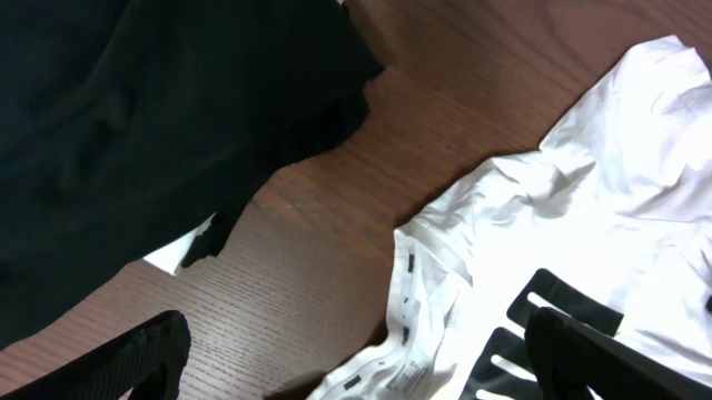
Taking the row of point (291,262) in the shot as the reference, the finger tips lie below it.
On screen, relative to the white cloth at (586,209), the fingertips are lower.
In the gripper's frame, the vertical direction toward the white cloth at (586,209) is down.
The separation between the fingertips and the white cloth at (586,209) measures 27.5 centimetres.
